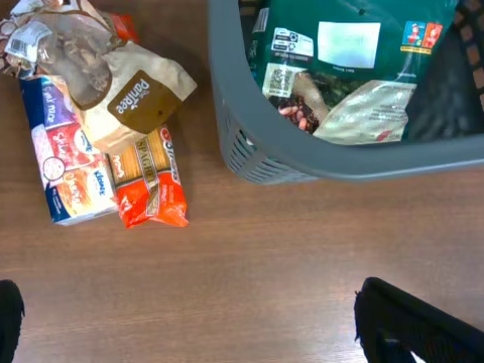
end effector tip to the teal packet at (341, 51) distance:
13 in
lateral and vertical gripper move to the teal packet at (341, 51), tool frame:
right: 6 in / up: 2 in
